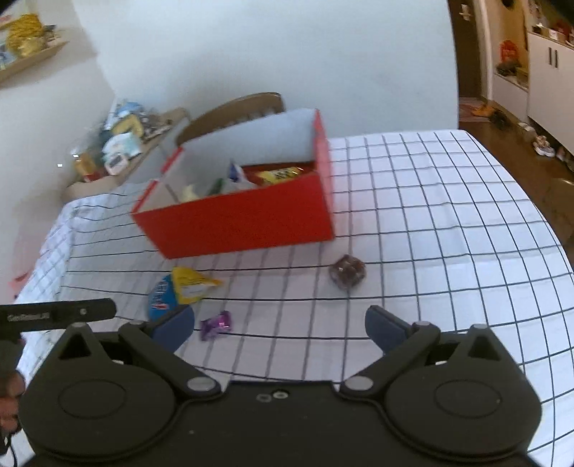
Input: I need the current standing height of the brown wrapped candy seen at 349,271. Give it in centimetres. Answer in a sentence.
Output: It's 2.5 centimetres tall.
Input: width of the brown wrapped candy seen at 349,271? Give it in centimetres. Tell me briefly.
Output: Around 3.7 centimetres across.
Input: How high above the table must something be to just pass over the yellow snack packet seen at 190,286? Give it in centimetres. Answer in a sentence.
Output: It reaches 4.8 centimetres.
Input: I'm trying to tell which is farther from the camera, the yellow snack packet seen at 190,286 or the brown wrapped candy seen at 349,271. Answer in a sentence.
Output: The yellow snack packet is farther.
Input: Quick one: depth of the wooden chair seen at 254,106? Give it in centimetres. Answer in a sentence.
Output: I'd estimate 94.6 centimetres.
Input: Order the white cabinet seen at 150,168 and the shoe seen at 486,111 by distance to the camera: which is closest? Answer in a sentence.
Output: The white cabinet is the nearer one.
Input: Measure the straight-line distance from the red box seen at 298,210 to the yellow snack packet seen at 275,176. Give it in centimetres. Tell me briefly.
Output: 5.6 centimetres
